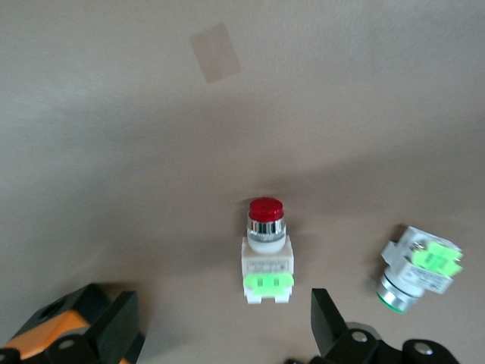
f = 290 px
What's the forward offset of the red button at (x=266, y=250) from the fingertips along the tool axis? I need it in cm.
4 cm
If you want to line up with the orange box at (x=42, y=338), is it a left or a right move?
left
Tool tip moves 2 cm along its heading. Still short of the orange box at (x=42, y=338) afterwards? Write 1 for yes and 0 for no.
1
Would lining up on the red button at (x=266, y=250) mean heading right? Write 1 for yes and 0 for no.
1
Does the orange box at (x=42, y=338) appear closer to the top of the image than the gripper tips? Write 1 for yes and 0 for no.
0
